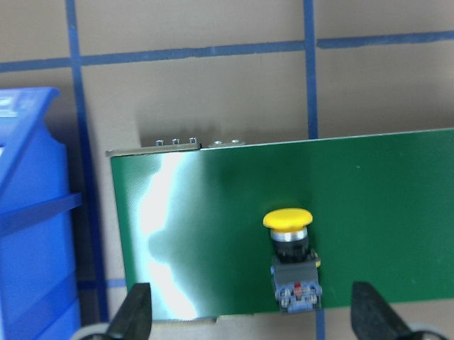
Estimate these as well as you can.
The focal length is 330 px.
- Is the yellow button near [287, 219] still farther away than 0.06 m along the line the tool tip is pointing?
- Yes.
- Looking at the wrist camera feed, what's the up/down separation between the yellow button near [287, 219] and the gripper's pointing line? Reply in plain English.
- To line the gripper up with the yellow button near [287, 219] in its own frame, it must move 0.005 m up.
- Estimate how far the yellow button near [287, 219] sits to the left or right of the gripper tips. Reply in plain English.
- Centering the tool tip on the yellow button near [287, 219] calls for a sideways translation of 0.035 m to the right.
